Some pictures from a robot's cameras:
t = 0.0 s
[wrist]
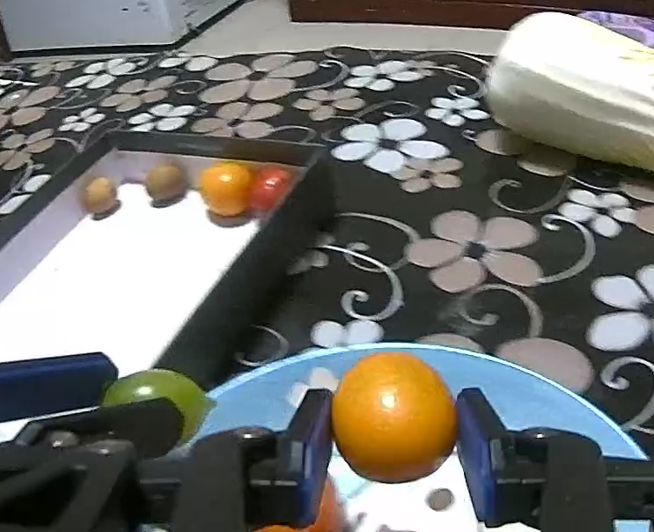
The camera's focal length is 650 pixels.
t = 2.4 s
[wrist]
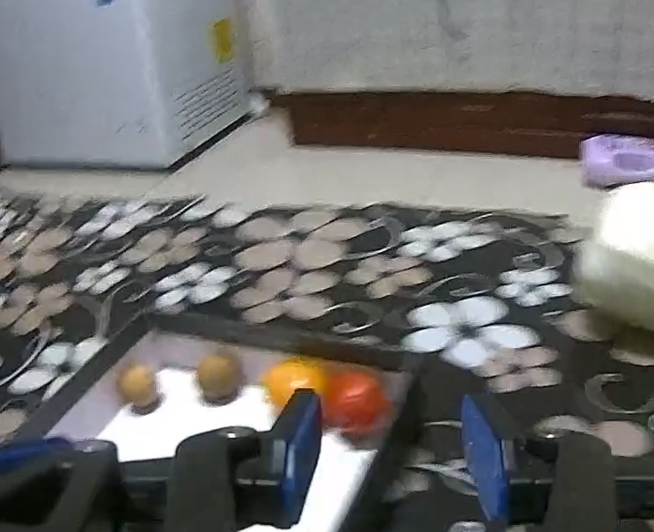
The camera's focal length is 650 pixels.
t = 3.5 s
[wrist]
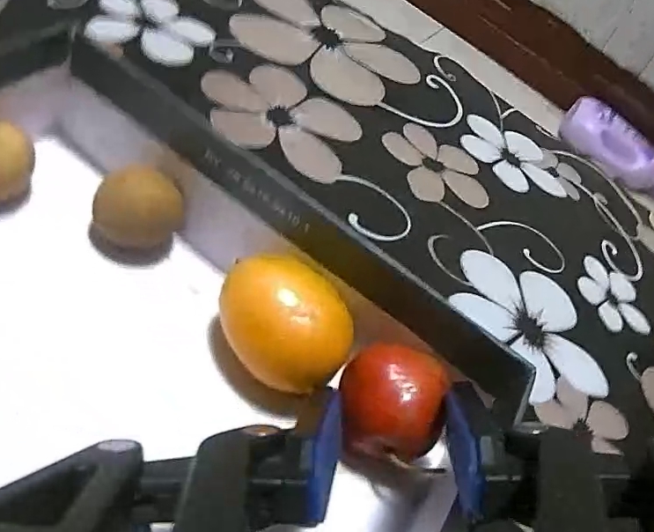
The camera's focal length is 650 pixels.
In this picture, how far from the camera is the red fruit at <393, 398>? Close to 137 millimeters.
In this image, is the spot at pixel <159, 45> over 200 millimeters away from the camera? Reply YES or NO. YES
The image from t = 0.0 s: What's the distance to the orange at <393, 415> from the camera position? Around 131 millimeters.
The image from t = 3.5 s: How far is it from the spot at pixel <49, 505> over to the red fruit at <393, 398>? That's roughly 79 millimeters.
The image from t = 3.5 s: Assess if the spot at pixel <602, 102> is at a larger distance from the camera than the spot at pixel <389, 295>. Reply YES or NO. YES
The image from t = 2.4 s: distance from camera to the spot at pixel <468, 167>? 1738 millimeters.
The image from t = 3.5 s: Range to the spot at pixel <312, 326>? Looks like 163 millimeters.
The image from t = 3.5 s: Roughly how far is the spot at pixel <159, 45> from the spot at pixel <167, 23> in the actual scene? Somewhere around 21 millimeters.
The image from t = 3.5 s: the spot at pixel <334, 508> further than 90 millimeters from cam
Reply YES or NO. YES
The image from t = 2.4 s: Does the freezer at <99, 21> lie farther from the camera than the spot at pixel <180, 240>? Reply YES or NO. YES
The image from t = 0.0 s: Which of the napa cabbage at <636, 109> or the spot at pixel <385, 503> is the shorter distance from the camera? Closer: the spot at pixel <385, 503>
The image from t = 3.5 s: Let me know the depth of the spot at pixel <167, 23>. I'd estimate 284 millimeters.
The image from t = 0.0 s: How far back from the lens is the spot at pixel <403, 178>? Depth: 412 millimeters.
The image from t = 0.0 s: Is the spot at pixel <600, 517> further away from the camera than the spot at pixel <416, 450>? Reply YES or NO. NO
